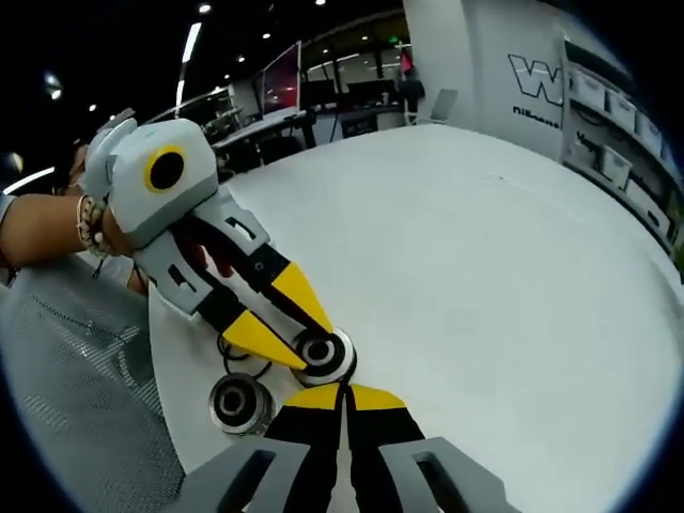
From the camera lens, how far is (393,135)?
2.111 feet

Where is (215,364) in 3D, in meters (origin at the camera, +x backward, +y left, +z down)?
(-0.146, 0.102, 0.073)

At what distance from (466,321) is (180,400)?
0.766ft

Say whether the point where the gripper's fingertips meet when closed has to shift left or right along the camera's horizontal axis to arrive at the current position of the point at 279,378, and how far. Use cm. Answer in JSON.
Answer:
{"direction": "left", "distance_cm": 4.8}

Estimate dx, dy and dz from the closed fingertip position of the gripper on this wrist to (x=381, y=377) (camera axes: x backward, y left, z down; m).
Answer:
(-0.006, -0.019, 0.005)

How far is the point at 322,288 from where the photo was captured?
19.2cm

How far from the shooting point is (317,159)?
0.485 metres

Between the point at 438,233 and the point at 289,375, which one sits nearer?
the point at 289,375

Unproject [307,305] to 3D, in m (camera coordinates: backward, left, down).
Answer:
(-0.132, 0.022, 0.019)

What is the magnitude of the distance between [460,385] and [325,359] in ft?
0.289

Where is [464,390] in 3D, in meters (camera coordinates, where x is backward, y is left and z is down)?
(-0.115, -0.076, 0.075)

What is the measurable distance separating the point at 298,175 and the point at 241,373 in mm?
387

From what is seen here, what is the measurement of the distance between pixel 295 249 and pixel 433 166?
33.1cm

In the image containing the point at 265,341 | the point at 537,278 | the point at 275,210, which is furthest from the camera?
the point at 275,210

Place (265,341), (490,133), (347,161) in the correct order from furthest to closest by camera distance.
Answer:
(490,133)
(347,161)
(265,341)

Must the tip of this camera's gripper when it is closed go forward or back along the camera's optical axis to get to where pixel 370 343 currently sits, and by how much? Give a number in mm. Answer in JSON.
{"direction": "forward", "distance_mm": 25}

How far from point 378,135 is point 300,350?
0.743 m

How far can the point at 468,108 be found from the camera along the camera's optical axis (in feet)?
4.372

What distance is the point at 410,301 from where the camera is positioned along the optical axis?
171 mm

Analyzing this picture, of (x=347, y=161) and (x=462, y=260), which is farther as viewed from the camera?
(x=347, y=161)

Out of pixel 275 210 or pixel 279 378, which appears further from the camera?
pixel 275 210

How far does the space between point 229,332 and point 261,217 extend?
0.232m

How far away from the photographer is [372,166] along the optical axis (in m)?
0.404

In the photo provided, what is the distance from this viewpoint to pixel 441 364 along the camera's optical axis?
0.430 ft

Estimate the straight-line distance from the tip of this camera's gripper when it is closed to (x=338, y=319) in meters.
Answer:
0.051

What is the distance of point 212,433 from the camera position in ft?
0.347

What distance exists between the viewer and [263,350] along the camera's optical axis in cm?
11.1
